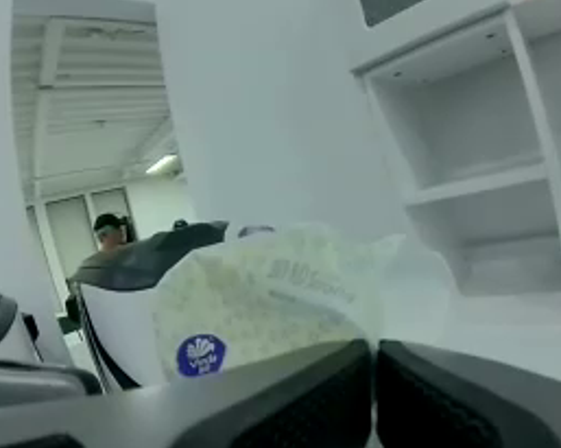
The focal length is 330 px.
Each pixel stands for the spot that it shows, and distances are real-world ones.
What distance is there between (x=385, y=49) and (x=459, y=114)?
276 millimetres

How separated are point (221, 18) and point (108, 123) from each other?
334.8 centimetres

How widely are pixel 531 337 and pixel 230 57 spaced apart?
4.440ft

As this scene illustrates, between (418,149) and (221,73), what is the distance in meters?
1.014

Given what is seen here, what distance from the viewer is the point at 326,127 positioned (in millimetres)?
984

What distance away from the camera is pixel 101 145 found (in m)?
4.734

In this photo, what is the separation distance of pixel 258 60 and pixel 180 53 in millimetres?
672

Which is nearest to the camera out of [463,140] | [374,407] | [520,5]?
[374,407]

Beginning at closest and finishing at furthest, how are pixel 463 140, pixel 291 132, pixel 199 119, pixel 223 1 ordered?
pixel 463 140 → pixel 291 132 → pixel 223 1 → pixel 199 119

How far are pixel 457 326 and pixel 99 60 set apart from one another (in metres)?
3.086

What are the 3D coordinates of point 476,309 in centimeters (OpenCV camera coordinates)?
(36.5, 17.5, 55.1)

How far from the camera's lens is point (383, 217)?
2.994 ft

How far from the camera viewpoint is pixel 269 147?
47.68 inches

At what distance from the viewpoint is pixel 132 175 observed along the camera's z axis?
19.568 ft

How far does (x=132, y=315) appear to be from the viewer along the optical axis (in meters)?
0.850

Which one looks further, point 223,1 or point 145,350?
point 223,1

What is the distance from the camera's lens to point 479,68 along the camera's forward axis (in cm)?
56.9

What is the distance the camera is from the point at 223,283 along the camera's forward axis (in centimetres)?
16.1

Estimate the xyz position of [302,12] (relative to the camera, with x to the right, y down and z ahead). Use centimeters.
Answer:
(3.8, -67.1, 93.7)

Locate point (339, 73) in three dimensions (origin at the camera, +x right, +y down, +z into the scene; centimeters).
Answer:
(15.6, -44.0, 89.3)

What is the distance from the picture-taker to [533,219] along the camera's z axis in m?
0.572

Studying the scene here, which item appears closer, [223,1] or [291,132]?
[291,132]

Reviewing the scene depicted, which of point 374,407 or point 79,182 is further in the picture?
point 79,182
